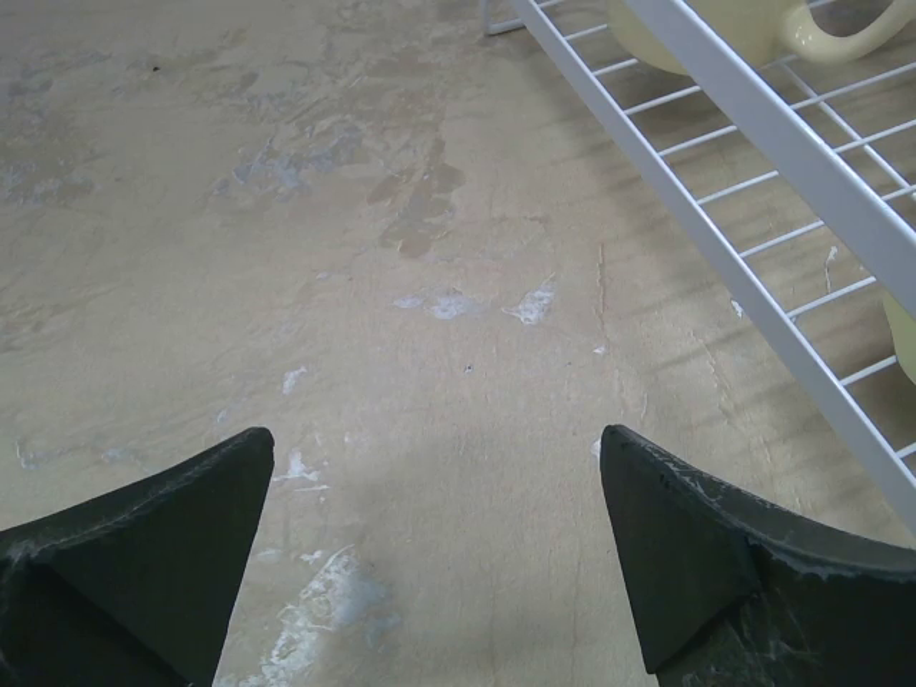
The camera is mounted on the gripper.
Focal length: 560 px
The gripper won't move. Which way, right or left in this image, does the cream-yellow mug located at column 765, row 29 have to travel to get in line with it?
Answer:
left
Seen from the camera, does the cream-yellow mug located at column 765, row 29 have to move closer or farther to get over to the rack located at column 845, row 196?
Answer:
closer
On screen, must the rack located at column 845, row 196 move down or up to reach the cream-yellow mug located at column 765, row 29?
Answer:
up
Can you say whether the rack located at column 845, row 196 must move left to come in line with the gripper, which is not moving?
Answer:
yes
